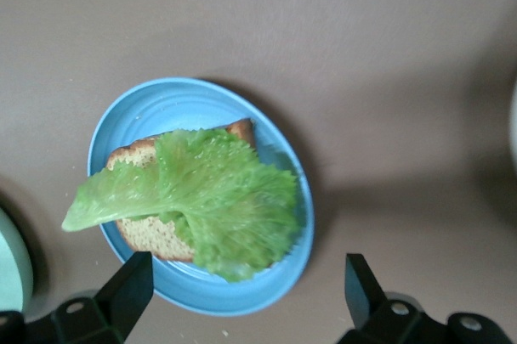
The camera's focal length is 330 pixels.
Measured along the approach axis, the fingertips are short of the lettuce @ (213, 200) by 4.8 centimetres.
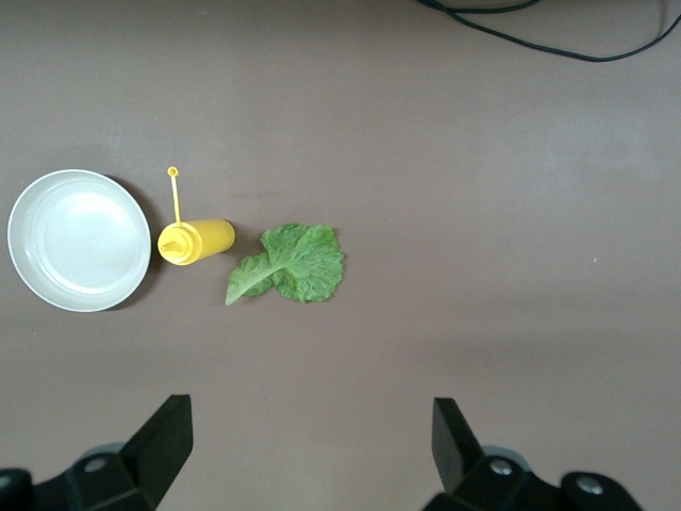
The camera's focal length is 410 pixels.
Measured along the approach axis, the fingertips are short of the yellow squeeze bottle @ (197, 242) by 29.2 centimetres.
